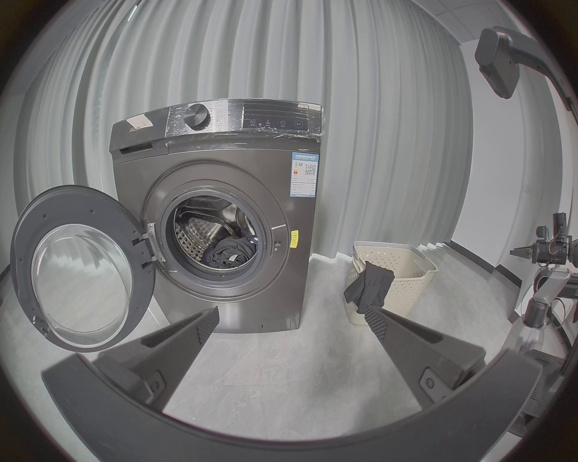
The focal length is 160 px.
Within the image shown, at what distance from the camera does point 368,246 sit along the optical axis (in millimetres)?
748

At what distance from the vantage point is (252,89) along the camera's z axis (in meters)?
0.66

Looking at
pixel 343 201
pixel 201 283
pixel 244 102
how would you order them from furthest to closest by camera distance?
pixel 343 201 > pixel 201 283 > pixel 244 102

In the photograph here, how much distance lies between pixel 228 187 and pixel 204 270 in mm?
330

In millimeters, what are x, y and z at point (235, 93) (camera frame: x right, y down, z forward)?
(-302, -778, 683)

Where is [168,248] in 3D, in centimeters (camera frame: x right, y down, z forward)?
(-36.8, 5.6, 40.3)

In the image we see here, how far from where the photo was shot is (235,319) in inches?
21.54

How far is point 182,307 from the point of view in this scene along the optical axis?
492 millimetres

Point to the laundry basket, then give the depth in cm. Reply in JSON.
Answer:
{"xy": [409, 271], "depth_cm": 70.8}

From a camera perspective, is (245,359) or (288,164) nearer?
(288,164)

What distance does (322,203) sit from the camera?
3.586 feet

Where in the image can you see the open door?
(79, 265)

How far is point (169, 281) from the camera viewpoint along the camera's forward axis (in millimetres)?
440

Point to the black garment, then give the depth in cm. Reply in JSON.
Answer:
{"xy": [369, 286], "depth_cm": 51.0}

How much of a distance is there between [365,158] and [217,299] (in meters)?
1.16

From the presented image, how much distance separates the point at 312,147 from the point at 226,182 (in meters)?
0.23

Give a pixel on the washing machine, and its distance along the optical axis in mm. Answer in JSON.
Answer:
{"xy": [229, 162], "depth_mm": 338}

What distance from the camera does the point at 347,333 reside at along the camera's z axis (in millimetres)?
626

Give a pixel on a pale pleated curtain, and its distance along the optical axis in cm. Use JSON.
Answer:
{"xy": [373, 121], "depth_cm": 82.3}

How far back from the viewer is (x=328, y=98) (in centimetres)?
77.7

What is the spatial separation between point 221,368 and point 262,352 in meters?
0.18
